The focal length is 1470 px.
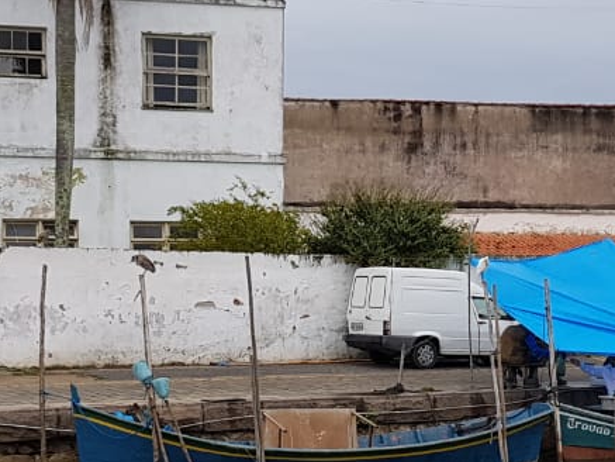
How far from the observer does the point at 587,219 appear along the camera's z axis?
4335cm

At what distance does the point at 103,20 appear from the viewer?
28.8 m

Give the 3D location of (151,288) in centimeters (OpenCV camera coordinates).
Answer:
(-261, 97, 2494)

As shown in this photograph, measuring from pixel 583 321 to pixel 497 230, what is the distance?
21.8 metres

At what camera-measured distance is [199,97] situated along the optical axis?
2901cm

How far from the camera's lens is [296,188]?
43.3 meters

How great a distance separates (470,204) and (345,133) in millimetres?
4305

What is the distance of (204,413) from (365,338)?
687 centimetres

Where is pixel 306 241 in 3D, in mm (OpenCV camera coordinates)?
(-16, 204, 27879)

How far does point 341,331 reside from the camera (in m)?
26.8

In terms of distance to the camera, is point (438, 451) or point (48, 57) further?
point (48, 57)

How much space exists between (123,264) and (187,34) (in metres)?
6.21

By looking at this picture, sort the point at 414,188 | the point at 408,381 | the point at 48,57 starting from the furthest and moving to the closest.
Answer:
the point at 414,188 > the point at 48,57 > the point at 408,381

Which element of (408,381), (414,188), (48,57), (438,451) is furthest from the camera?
(414,188)

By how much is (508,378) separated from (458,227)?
6.30m

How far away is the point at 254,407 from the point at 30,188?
436 inches

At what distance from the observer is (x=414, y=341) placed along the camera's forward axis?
25.6 meters

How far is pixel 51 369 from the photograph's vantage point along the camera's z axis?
78.7 ft

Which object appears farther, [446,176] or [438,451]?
[446,176]

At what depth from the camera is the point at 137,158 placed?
28.6 meters

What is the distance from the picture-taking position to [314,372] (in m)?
24.8

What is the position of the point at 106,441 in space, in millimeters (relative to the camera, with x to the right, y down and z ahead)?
(-2420, 2546, 17878)

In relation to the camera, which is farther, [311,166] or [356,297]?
[311,166]
